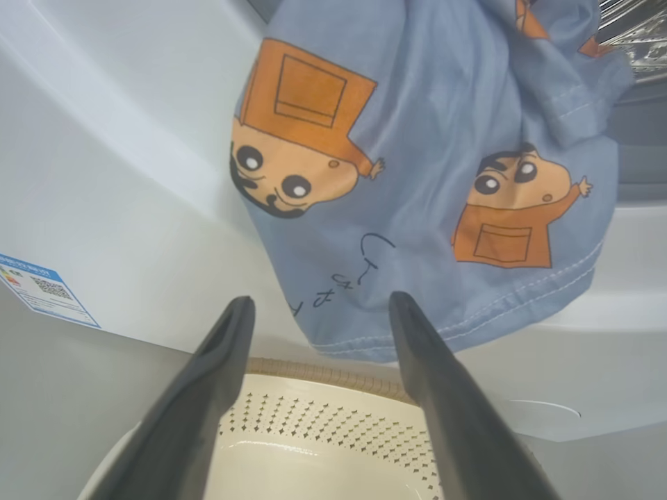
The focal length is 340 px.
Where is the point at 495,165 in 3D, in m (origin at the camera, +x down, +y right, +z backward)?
(-0.030, 0.057, -0.119)

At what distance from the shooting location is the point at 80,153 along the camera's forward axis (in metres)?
0.14

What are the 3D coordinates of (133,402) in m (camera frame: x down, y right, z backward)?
(0.152, -0.200, -0.337)

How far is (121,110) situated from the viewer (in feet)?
0.42

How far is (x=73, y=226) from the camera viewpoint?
0.18 m

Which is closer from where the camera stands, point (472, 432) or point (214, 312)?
point (472, 432)

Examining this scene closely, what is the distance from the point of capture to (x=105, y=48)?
11.5 centimetres

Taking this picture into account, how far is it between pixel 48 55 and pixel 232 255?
0.11 meters

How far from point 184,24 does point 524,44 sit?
108 mm

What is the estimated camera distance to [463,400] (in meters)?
0.07

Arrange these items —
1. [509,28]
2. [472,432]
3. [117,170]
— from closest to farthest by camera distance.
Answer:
1. [472,432]
2. [509,28]
3. [117,170]

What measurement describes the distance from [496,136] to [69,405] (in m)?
0.42

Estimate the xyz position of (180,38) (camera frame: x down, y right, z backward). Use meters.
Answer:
(-0.072, -0.052, -0.111)

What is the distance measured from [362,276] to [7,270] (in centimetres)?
26.8

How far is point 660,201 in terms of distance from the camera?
0.473 feet

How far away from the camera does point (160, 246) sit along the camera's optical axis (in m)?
0.18

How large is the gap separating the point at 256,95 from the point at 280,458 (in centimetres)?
31.9

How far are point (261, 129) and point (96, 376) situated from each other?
13.90 inches

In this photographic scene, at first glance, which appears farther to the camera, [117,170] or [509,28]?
[117,170]

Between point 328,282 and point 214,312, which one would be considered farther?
point 214,312

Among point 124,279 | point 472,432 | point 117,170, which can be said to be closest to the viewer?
point 472,432

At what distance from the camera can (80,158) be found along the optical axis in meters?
0.14

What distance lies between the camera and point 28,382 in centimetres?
31.1
